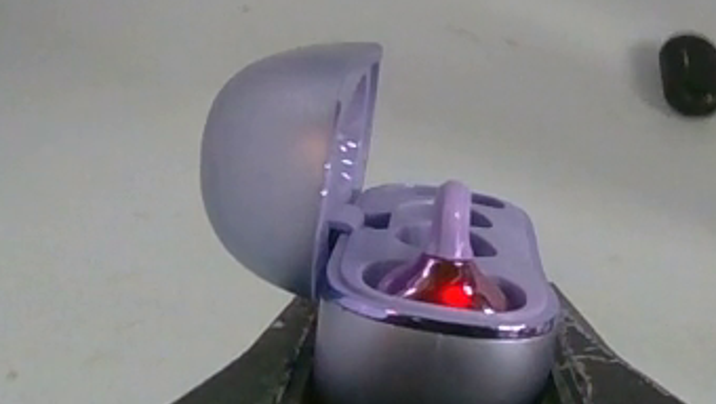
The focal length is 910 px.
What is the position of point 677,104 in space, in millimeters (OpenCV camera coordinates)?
(199, -61, 546)

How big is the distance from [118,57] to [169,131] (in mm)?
73

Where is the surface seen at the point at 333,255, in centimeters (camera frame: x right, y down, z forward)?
(-0.2, 0.6, 10.0)

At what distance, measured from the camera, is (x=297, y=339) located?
108mm

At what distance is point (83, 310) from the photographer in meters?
0.468

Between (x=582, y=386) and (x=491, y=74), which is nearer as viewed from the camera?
(x=582, y=386)

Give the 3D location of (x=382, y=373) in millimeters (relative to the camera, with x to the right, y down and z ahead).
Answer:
(3, 19, 100)

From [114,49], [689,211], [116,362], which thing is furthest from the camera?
[114,49]

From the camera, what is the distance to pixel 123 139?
1.771ft

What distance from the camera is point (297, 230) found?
0.327 ft

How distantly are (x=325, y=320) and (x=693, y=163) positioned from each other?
0.477 m

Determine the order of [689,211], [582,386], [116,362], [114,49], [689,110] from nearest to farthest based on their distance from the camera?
[582,386] < [116,362] < [689,211] < [689,110] < [114,49]

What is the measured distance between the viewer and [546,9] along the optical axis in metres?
0.613

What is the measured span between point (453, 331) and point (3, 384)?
398 mm

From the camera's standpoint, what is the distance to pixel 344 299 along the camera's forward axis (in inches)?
3.75

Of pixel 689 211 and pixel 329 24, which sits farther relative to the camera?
pixel 329 24

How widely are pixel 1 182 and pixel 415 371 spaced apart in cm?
46.8

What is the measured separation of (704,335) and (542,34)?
0.237m

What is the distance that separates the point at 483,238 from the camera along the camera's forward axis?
106 millimetres

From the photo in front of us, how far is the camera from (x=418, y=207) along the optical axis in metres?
0.105

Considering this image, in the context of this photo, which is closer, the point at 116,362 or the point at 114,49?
the point at 116,362

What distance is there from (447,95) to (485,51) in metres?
0.048

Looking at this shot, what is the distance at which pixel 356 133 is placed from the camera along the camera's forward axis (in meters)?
0.108
